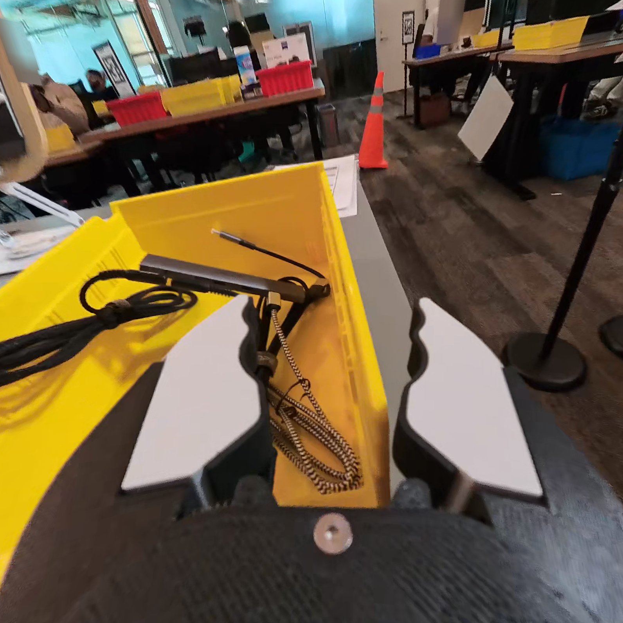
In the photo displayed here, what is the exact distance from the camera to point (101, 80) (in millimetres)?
3124

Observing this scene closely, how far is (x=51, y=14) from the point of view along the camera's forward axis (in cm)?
501.7

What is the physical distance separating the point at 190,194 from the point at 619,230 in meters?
2.039

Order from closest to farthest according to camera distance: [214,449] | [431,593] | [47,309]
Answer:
1. [431,593]
2. [214,449]
3. [47,309]

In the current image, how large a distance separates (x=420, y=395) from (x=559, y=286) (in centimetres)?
156.5

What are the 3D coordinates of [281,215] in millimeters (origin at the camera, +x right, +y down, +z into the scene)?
(-28, -98, 327)

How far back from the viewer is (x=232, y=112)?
1530mm

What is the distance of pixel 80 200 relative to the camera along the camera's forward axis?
6.703ft

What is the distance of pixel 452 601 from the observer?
0.042 m

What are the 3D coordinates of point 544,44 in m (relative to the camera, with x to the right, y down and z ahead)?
(1.268, -1.448, 1.634)

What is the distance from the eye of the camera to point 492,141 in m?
2.065

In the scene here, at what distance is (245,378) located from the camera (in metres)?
0.086

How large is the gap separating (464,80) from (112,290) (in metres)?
5.597

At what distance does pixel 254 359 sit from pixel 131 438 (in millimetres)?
43

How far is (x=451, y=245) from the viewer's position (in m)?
1.659

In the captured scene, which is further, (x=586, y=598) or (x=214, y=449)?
(x=214, y=449)

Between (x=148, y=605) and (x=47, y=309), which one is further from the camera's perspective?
(x=47, y=309)

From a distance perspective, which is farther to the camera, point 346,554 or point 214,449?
point 214,449

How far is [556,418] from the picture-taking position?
86.3cm

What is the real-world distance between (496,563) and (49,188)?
7.647 ft

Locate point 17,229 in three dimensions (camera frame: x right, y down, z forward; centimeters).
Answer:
(-60.3, -16.8, 70.7)

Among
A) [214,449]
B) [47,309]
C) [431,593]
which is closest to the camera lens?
[431,593]

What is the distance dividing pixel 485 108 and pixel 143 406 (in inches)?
105.54
